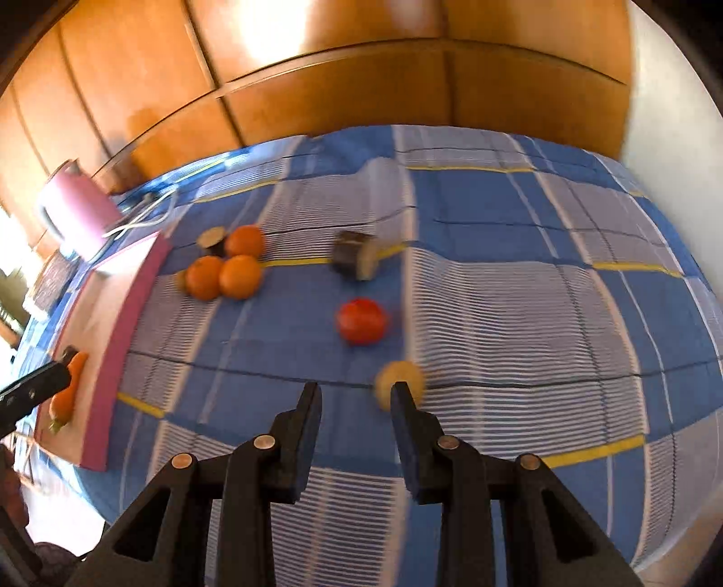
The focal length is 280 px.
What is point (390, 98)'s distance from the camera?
349 millimetres

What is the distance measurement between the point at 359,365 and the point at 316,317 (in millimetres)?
52

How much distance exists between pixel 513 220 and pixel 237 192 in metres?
0.360

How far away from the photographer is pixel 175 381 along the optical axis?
0.607 ft

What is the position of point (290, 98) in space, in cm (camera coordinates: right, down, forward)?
(-11.1, -36.9, 35.8)

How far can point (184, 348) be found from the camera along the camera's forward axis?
204 millimetres

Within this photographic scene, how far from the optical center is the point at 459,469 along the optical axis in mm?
63

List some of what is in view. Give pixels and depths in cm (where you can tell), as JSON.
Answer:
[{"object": "red tomato", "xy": [362, 320], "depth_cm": 16.5}, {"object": "small yellow fruit", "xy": [411, 375]}]

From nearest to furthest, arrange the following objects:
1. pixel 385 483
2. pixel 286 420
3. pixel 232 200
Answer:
1. pixel 286 420
2. pixel 385 483
3. pixel 232 200

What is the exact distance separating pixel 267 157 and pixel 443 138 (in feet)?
0.890

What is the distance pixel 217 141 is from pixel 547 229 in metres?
0.568

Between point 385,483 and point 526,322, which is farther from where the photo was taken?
point 526,322

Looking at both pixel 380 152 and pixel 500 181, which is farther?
pixel 380 152

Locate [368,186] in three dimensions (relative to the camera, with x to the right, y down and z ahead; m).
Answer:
(0.015, -0.142, 0.282)

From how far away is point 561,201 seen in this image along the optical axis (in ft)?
0.742

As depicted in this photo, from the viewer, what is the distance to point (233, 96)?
0.348 m

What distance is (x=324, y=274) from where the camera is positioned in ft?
0.735

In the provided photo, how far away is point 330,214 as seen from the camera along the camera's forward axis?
0.272 meters
